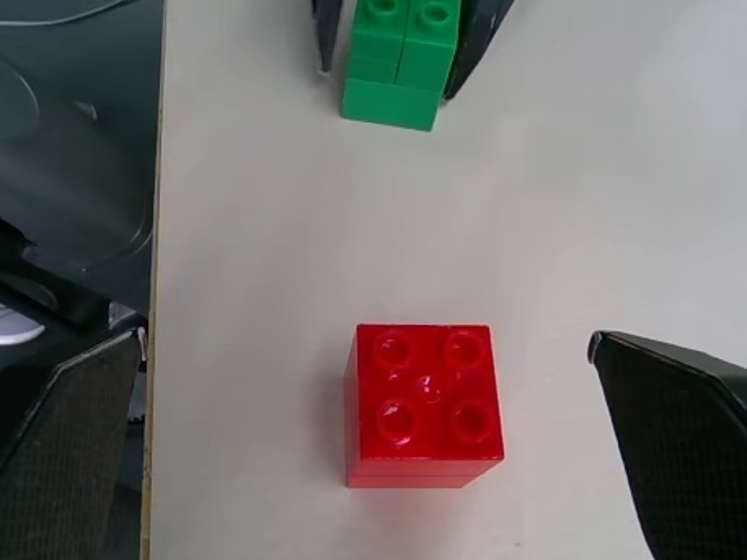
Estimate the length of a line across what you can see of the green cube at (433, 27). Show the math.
True size ≈ 1.4 cm
Opposite edges: (409, 23), (457, 31)
Apparent size = sqrt((457 - 409)^2 + (31 - 23)^2) = 49 px
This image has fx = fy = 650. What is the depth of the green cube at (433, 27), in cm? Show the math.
Depth = focal length * true size / apparent size = 650 * 1.4 / 49 = 18.6 cm
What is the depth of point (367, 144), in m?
0.216
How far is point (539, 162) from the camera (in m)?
0.215
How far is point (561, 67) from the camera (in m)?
0.233
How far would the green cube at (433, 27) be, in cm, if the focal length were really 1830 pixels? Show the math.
Depth = focal length * true size / apparent size = 1830 * 1.4 / 49 = 52.3 cm
